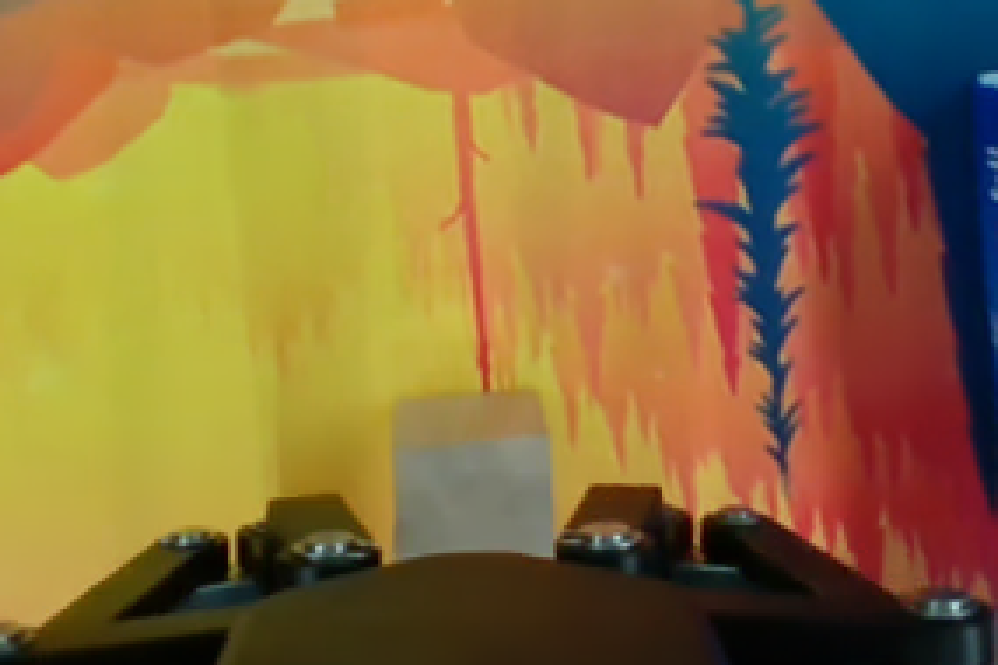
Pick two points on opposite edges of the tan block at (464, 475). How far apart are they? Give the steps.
Physical span ≈ 2.8 cm
Endpoints: (395, 477), (549, 473)
Span in the image = √((549 - 395)² + (477 - 473)²) = 154 px
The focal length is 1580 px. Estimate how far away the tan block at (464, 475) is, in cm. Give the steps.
Depth = focal length · physical span / span in the image = 1580 · 2.8 / 154 = 28.7 cm
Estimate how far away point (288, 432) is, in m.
0.310
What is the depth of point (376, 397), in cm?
31.0
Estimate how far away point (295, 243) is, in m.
0.306
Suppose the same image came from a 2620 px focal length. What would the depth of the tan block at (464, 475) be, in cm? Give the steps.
Depth = focal length · physical span / span in the image = 2620 · 2.8 / 154 = 47.6 cm
